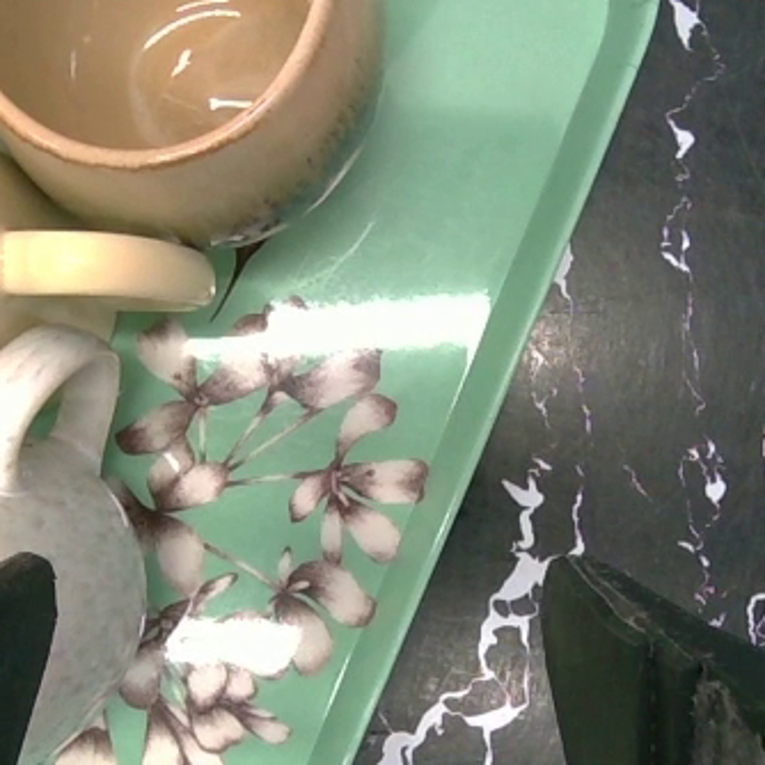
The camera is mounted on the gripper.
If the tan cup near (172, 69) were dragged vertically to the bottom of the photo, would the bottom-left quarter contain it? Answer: yes
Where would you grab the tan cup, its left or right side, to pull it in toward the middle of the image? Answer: right
